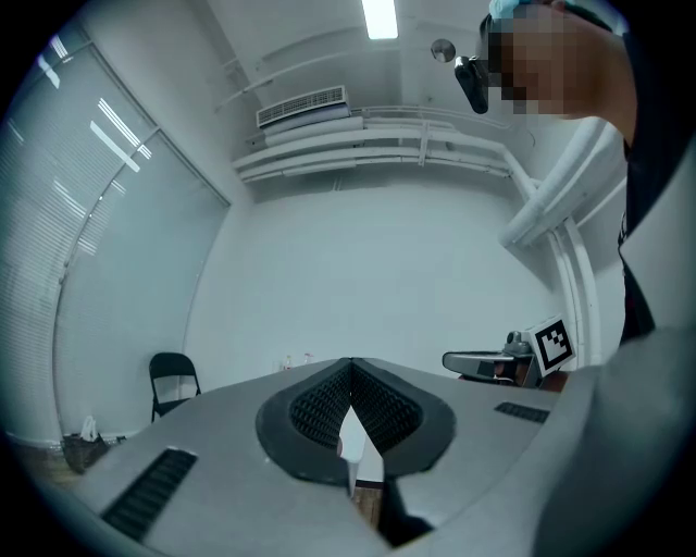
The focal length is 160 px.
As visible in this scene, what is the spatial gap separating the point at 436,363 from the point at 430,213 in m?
1.280

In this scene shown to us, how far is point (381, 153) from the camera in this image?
51.72 inches

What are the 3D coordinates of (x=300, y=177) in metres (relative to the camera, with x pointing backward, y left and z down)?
(-1.922, 0.628, -1.322)

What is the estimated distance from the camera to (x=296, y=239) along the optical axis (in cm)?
152.9

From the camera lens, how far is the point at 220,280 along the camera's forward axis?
58.05 inches

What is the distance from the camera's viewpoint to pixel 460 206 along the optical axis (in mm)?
1381

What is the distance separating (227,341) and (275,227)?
123.1 centimetres

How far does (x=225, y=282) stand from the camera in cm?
149.2

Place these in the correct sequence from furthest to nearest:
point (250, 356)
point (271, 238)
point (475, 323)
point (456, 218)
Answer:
point (271, 238), point (456, 218), point (250, 356), point (475, 323)

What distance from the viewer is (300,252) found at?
4.797ft

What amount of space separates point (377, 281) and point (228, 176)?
195.8cm

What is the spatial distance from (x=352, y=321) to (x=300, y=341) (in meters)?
0.426

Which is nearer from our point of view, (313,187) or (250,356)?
(250,356)

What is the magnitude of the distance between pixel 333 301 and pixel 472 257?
1.212m

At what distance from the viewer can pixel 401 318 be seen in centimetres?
111.5

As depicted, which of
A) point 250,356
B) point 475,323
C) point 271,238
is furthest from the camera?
point 271,238

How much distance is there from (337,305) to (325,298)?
0.365 feet

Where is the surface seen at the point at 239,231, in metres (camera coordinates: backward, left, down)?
(-1.708, 1.291, -0.559)

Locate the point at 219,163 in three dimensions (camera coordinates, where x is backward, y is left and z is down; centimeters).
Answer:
(-126.0, 137.2, -121.7)

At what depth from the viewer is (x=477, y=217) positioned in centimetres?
131.0

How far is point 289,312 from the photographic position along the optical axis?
1.267 m

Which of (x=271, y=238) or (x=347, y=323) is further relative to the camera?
(x=271, y=238)
